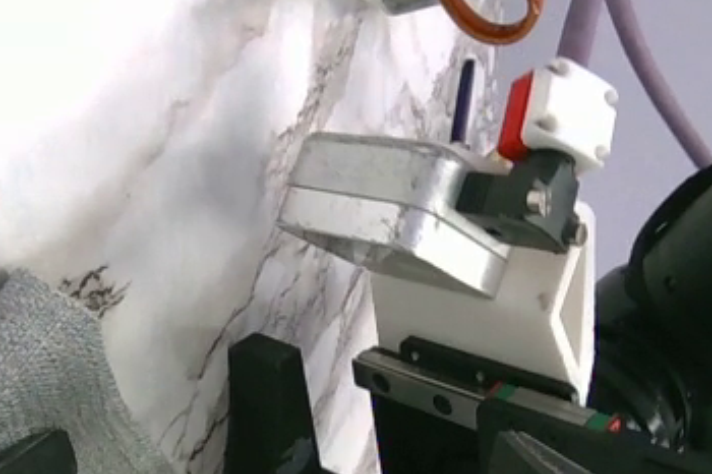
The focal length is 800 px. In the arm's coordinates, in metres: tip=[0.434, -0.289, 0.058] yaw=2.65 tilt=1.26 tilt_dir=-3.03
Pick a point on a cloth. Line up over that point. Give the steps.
Cloth: at (25, 375)
Where the gripper would land: (91, 421)
Offset right in the picture: about -0.019 m
Offset up in the picture: about 0.016 m
Picture right, in the arm's axes = (cos(yaw), sin(yaw)) = (cos(2.65), sin(2.65)) = (-0.882, 0.472)
Picture up, in the arm's axes = (-sin(yaw), cos(yaw)) = (-0.472, -0.882)
Move = offset right * picture right + offset up * picture up = -0.019 * (-0.882, 0.472) + 0.016 * (-0.472, -0.882) = (0.009, -0.023) m
New position = tip + move = (0.434, -0.289) + (0.009, -0.023) = (0.443, -0.312) m
Distance to move = sqrt(0.009^2 + (-0.023)^2) = 0.025 m
Lined up before moving (within 0.02 m)? 0.025 >= 0.02, so no
